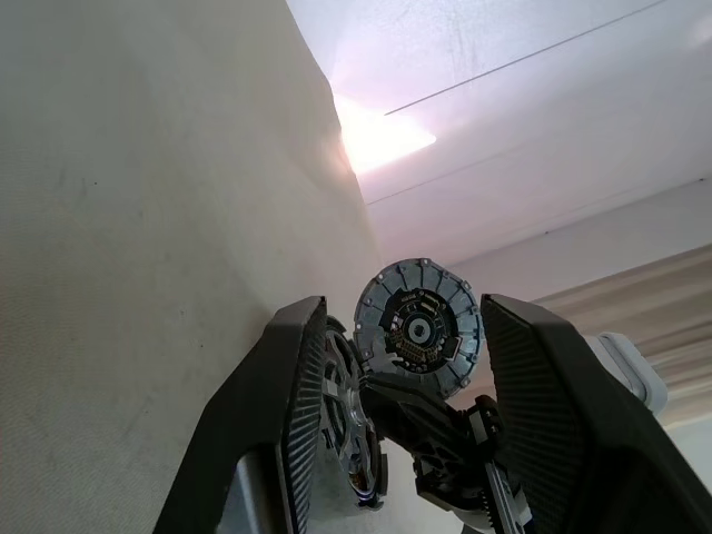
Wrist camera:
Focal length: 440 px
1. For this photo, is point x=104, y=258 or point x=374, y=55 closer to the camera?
Of point x=104, y=258 and point x=374, y=55, nearest the camera position is point x=104, y=258.
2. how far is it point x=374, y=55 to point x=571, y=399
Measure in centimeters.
Measured in 3D, the distance from point x=374, y=55 to point x=571, y=399 is 101.1 cm.
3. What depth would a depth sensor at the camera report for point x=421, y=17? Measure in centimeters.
The camera sees point x=421, y=17 at a depth of 88.0 cm.
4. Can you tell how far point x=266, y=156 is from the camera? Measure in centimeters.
The camera's distance to point x=266, y=156 comes out to 33.5 cm.
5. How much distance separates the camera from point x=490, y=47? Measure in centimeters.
Point x=490, y=47 appears at a camera distance of 95.8 cm.
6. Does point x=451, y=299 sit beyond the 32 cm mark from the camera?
No.
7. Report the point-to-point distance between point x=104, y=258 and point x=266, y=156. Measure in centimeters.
The 3D distance between point x=104, y=258 and point x=266, y=156 comes to 20.9 cm.
